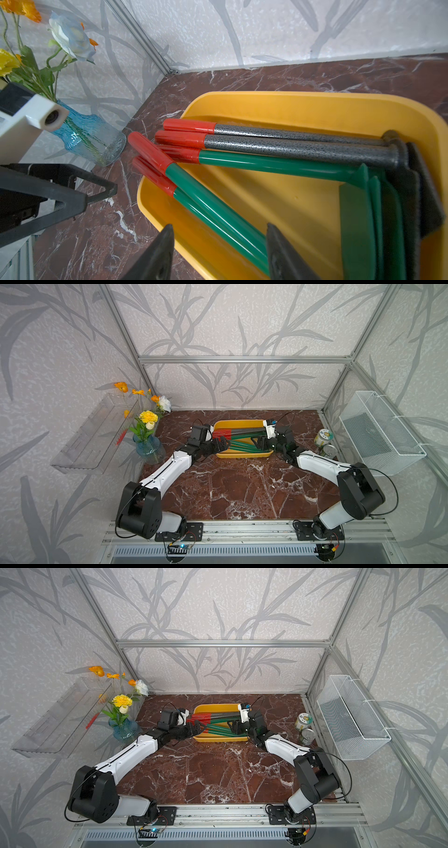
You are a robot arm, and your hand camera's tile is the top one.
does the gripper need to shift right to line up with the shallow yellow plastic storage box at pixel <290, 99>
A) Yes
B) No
A
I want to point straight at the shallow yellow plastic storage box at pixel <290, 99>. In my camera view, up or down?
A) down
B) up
B
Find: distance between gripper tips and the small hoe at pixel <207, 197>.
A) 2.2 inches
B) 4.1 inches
B
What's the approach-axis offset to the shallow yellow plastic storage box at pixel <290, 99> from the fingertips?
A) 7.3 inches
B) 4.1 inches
A
